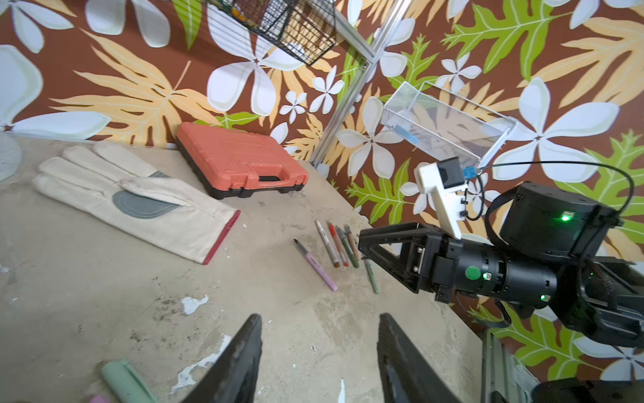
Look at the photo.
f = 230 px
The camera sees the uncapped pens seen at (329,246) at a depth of 502 mm.
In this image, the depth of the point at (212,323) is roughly 272 mm.
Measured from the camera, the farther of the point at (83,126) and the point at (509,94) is the point at (509,94).
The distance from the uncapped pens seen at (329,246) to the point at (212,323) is 276 mm.
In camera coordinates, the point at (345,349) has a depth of 343 mm.
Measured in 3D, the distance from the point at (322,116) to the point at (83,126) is 601 mm.
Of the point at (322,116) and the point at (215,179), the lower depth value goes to the point at (215,179).
